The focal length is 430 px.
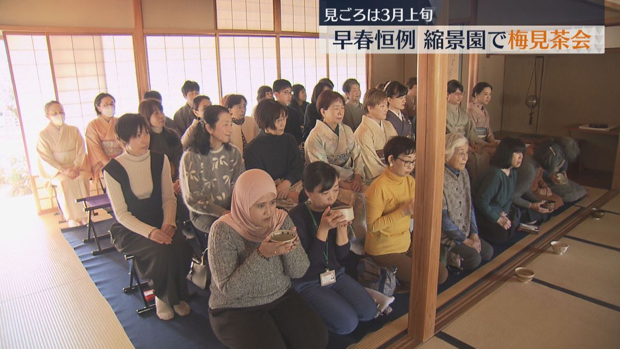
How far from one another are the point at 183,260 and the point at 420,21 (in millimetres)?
2110

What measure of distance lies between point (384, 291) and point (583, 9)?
16.9 feet

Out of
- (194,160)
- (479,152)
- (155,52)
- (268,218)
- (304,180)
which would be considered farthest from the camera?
(155,52)

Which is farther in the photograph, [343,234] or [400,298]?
[400,298]

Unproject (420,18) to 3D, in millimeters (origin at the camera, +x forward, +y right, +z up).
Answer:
(2107, 541, 762)

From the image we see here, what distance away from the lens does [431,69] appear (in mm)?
2131

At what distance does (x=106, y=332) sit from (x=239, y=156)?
1.52 m

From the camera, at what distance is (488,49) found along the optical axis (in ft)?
22.8

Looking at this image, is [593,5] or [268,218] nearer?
[268,218]

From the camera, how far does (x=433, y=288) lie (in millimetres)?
2500

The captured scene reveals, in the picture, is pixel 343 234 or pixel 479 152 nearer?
pixel 343 234

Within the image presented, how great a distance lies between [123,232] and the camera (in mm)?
2975

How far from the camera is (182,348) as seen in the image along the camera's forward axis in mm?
2582

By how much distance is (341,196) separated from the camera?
135 inches

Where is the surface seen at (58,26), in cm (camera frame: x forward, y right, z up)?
(486, -284, 167)

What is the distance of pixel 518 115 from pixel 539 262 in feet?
15.3

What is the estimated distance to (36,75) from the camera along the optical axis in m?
4.94

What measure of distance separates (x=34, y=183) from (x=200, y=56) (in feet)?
8.62

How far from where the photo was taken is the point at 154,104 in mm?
4055

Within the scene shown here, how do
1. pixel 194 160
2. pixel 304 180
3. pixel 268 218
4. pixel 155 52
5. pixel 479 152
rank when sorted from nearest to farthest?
pixel 268 218 → pixel 304 180 → pixel 194 160 → pixel 479 152 → pixel 155 52

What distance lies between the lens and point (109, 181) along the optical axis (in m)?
2.88

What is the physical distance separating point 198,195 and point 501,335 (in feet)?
7.34

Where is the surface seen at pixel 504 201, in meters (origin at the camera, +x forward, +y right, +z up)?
(3.90, 1.75, -0.25)
